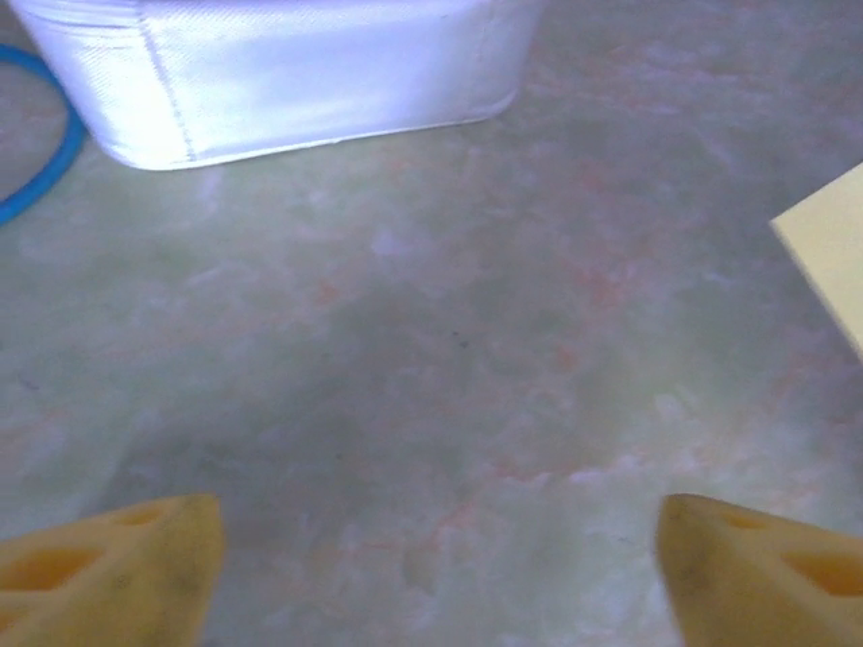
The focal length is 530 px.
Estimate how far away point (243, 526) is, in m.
0.213
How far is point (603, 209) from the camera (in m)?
0.309
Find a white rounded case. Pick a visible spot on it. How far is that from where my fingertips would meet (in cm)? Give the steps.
Where the fingertips would meet: at (437, 488), depth ≈ 9.5 cm
White rounded case: at (298, 69), depth ≈ 24.9 cm
Forward = object depth - fingertip depth = 24.9 - 9.5 = 15.4 cm
Right of the fingertips ≈ -6.4 cm
Down from the fingertips ≈ -15.0 cm
Straight-line distance = √(forward² + right² + down²) = √(15.4² + (-6.4)² + (-15.0)²) = 22.4 cm
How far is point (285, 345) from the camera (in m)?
0.248
